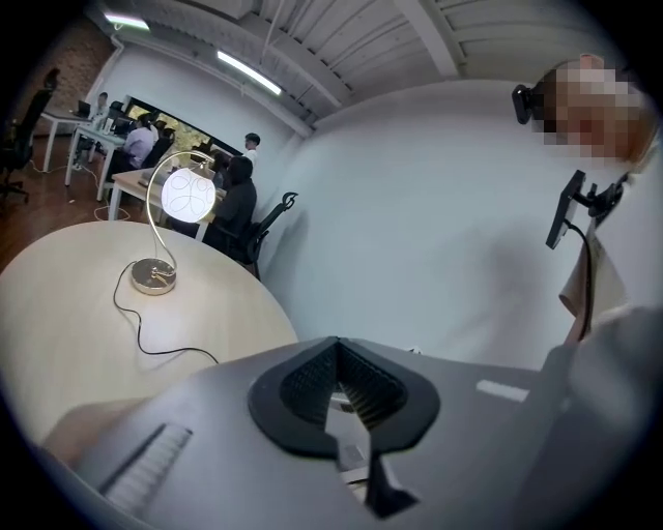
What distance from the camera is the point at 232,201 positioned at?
102.5 centimetres

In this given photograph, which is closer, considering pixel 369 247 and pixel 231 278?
pixel 231 278

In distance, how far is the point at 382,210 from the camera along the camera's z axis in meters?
0.86

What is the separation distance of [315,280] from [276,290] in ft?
1.78

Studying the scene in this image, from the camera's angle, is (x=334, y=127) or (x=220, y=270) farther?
(x=334, y=127)

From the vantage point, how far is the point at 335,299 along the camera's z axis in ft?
2.93

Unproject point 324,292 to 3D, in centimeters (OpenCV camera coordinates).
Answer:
(-5.9, 18.1, 96.8)

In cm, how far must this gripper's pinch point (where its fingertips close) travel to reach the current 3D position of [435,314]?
58.7

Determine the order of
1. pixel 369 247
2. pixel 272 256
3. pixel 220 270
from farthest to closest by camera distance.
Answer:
1. pixel 272 256
2. pixel 369 247
3. pixel 220 270

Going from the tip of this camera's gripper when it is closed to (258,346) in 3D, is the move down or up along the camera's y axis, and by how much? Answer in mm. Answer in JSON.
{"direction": "down", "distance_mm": 201}

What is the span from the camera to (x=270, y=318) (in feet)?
1.83

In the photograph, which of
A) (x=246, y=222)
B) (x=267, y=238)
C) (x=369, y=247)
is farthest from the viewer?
(x=267, y=238)

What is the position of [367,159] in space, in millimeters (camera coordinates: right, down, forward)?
(261, -822, 1096)

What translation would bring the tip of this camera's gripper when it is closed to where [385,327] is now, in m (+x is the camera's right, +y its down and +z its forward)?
(0.220, 0.231, 0.537)

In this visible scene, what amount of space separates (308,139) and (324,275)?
283.5cm

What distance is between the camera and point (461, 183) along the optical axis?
574mm

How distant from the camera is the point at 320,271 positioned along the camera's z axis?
105.2 centimetres

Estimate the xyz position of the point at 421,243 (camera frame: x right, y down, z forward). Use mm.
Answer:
(393, -90, 654)

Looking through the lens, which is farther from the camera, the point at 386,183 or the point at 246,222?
the point at 246,222

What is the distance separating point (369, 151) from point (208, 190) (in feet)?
4.14

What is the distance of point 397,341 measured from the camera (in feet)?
1.95

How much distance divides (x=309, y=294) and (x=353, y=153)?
1.28m

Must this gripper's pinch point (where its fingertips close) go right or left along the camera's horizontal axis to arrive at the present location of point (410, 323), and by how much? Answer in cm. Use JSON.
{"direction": "right", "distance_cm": 30.5}

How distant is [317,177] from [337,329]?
1.51 metres

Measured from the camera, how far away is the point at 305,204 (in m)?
1.54

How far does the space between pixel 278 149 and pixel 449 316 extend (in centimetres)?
386.0

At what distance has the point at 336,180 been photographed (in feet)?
4.23
